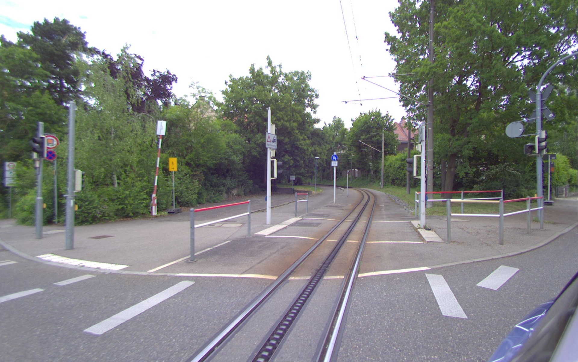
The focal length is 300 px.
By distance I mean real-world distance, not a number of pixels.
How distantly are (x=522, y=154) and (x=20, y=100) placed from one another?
35927 millimetres

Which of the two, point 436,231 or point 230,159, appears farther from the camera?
point 230,159

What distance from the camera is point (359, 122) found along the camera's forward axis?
52226 mm

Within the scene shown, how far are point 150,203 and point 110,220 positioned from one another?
192 cm

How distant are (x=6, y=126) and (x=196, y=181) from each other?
65.5 ft

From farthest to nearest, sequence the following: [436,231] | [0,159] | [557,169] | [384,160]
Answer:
[384,160]
[0,159]
[557,169]
[436,231]

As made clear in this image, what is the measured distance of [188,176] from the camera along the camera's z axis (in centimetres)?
1731

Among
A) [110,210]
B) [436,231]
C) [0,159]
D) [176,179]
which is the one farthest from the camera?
[0,159]

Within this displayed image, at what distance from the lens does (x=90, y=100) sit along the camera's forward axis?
12.4m

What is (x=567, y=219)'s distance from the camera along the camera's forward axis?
11133 mm

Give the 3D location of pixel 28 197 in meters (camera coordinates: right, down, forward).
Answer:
(-11.55, 0.87, 13.45)

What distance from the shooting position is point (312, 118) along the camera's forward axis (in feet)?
104

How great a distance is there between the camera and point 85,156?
38.2 ft

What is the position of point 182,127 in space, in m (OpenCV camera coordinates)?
(-6.58, -3.07, 19.14)

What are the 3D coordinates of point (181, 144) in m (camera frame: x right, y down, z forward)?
(-6.29, -1.89, 18.07)

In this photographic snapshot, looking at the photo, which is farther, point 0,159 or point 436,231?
point 0,159

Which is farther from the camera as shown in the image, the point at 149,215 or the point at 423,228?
the point at 149,215

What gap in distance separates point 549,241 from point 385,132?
4370 centimetres

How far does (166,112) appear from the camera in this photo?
18.6m

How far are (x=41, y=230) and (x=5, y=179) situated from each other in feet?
52.8

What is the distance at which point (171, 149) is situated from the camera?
17.8 metres

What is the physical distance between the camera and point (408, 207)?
15.9 m

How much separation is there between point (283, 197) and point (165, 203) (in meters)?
12.0
